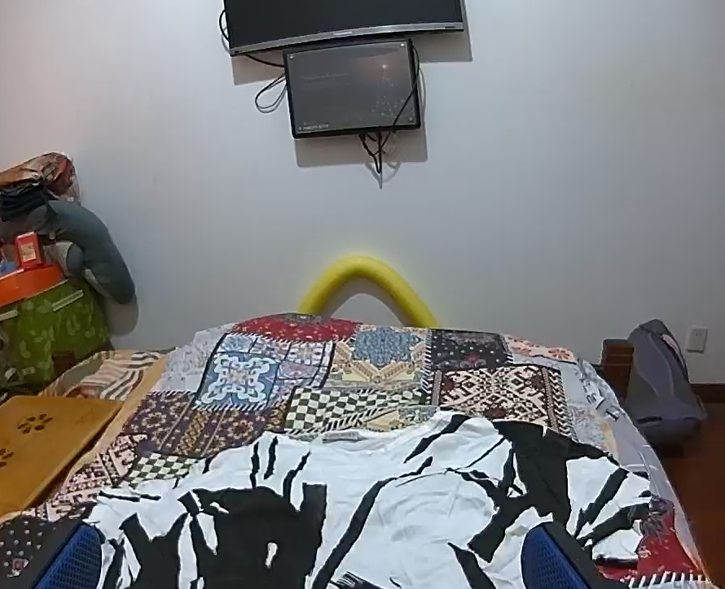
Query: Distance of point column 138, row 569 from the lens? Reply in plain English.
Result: Seen from the camera, point column 138, row 569 lies at a depth of 38.9 cm.
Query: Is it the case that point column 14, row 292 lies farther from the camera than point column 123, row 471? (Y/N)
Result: Y
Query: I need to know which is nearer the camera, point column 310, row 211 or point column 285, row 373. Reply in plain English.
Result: Between point column 310, row 211 and point column 285, row 373, the one closer to the camera is point column 285, row 373.
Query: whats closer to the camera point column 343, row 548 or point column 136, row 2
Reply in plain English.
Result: Looking at point column 343, row 548 and point column 136, row 2, what sits nearer the lens is point column 343, row 548.
